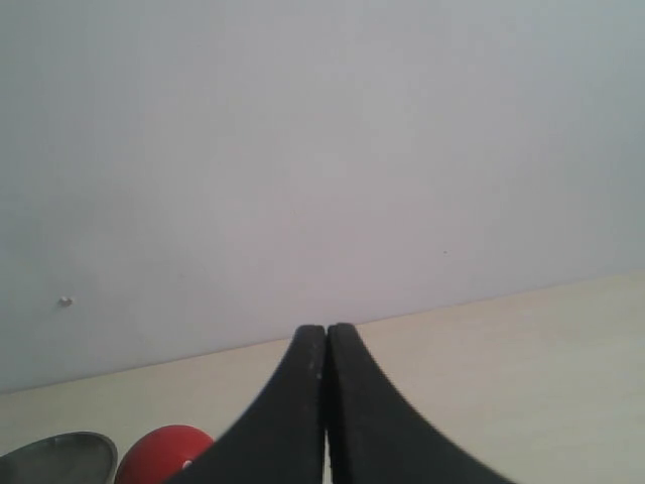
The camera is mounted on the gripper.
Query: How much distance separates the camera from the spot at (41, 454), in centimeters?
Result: I'd say 54.8 centimeters.
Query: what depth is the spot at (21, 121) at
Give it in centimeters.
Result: 61.5 centimeters, roughly.
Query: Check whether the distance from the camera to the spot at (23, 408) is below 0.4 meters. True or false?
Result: false
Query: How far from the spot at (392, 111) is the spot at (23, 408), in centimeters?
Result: Approximately 63.4 centimeters.
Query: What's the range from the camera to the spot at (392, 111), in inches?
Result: The depth is 23.6 inches.
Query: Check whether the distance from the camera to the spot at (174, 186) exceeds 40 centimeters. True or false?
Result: true
